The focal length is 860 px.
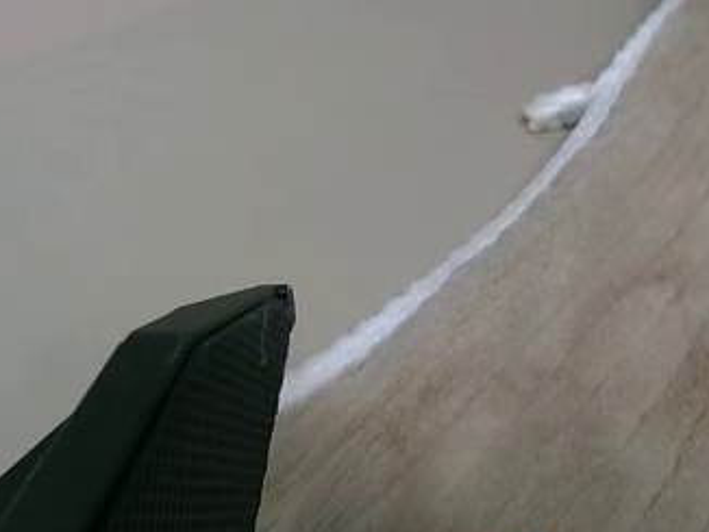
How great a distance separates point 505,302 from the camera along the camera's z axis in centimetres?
22.5

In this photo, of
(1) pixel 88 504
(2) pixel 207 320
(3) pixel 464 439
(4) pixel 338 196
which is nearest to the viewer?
(1) pixel 88 504

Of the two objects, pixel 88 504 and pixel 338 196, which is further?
pixel 338 196

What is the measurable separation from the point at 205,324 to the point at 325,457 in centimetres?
11.5

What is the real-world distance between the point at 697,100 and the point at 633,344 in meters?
0.127

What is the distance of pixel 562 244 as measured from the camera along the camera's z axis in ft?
0.795

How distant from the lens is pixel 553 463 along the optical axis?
183 millimetres

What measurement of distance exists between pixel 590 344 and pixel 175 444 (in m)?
0.155

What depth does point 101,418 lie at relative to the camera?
7.1 centimetres

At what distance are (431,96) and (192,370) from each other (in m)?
0.255

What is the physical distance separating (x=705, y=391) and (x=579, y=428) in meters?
0.034

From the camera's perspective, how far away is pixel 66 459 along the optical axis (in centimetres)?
6.8

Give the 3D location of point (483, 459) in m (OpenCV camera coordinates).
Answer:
(0.028, 0.042, 0.186)

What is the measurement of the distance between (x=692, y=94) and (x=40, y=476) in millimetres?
280

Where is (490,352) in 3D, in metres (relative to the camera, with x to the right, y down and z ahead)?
(0.034, 0.022, 0.211)

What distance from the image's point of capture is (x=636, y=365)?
0.202 m

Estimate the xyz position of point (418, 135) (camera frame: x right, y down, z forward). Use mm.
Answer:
(23, -45, 298)

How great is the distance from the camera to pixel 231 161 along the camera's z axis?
0.293m

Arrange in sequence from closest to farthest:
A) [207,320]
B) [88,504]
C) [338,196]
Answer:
[88,504] → [207,320] → [338,196]

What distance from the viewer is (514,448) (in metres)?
0.188

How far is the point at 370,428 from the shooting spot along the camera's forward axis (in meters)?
0.197

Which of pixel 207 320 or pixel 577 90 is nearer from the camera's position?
pixel 207 320
